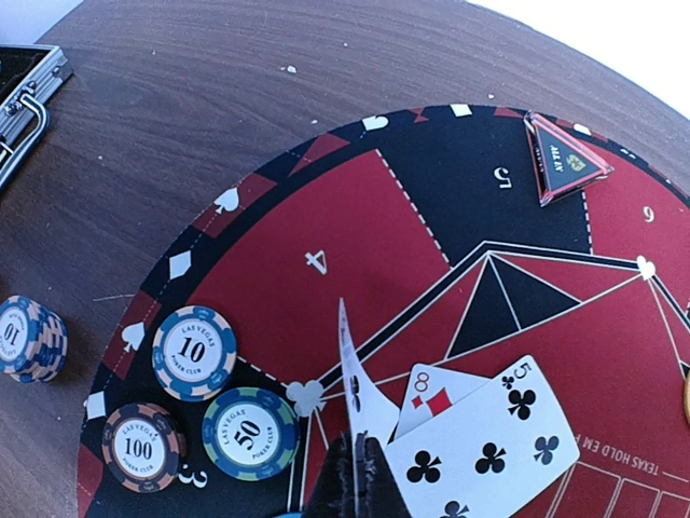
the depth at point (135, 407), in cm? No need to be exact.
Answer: The depth is 13 centimetres.
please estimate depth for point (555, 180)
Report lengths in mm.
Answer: Point (555, 180) sits about 188 millimetres away.
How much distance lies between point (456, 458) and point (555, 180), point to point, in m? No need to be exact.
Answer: Estimated: 0.16 metres.
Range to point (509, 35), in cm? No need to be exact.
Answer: About 26 centimetres.
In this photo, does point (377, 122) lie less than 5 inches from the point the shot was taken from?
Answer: no
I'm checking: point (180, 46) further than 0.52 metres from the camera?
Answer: no
